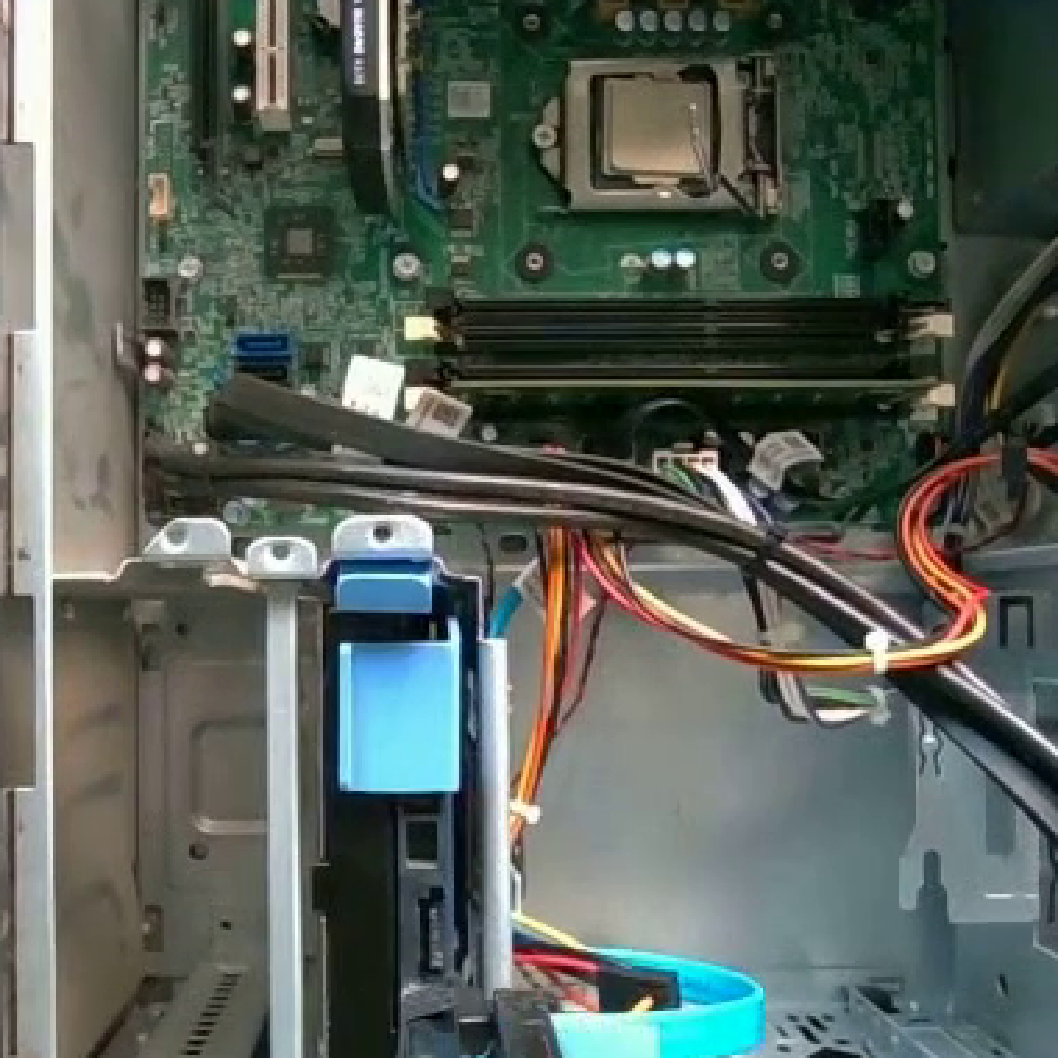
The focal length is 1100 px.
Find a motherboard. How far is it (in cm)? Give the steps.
Location: (580, 176)
Opposite edges: (146, 192), (942, 192)
Apparent size = 942 − 146 = 796 px
Real size ≈ 24.4 cm
Depth = focal length × real size ÷ apparent size = 1100 × 24.4 ÷ 796 = 33.7 cm
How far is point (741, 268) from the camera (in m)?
0.334
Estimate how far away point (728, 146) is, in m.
0.331
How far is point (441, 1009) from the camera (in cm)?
15.7
